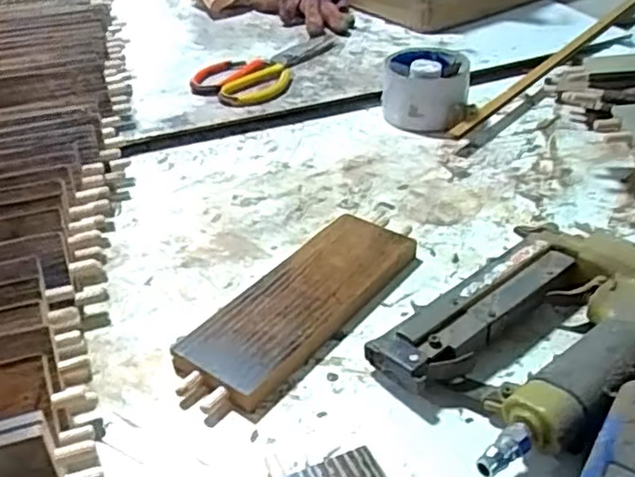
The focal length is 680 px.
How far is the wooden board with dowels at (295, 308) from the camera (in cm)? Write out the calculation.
Edge pixels: (182, 407), (405, 236)
Real size across the line of sight ≈ 18.8 cm
Size in the image = √((405 − 182)² + (407 − 236)²) = 281 px
Distance from the camera = focal length × real size ÷ size in the image = 680 × 18.8 ÷ 281 = 45.5 cm
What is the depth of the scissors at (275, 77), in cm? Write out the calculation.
Edge pixels: (189, 83), (339, 43)
Real size across the line of sight ≈ 17.6 cm
Size in the image = √((339 − 189)² + (83 − 43)²) = 155 px
Distance from the camera = focal length × real size ÷ size in the image = 680 × 17.6 ÷ 155 = 77.2 cm
